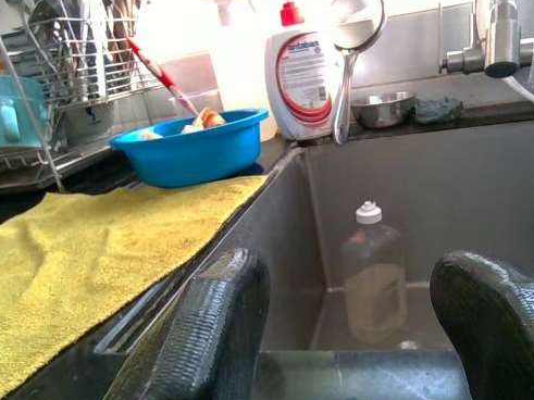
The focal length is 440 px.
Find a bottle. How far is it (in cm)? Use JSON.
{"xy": [372, 273], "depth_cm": 48.7}
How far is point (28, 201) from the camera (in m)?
0.481
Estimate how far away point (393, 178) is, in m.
0.551
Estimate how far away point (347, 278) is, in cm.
50.0
